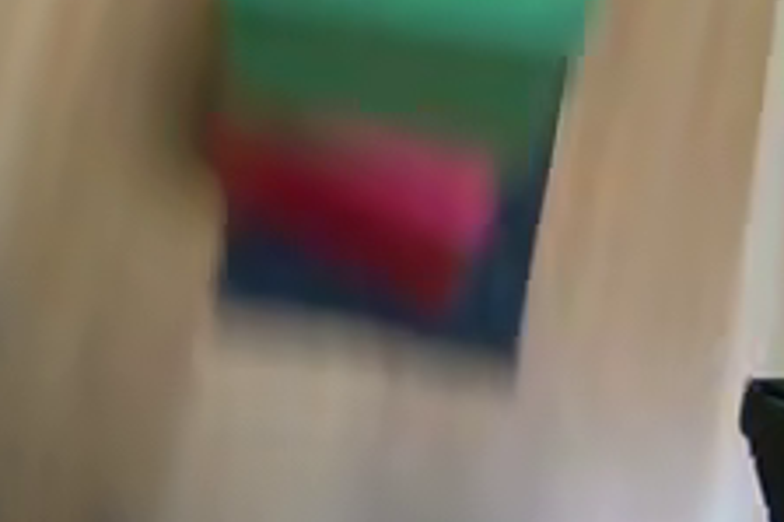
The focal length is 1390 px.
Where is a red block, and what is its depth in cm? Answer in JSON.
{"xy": [383, 201], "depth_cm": 20.1}
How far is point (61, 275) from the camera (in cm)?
22.8
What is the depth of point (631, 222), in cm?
22.3
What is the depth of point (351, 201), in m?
0.204
